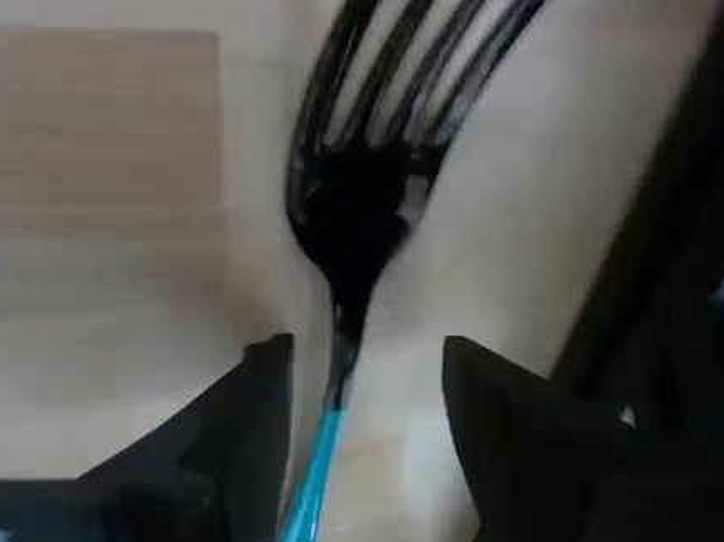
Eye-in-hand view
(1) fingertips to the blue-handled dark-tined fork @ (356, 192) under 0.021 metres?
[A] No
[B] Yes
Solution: [A]
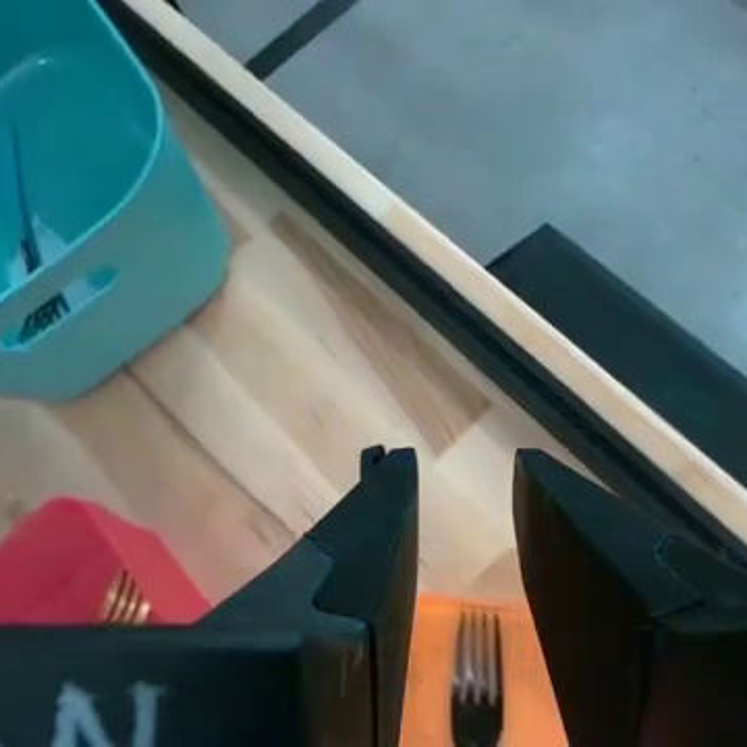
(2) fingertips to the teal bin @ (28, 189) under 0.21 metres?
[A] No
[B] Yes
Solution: [A]
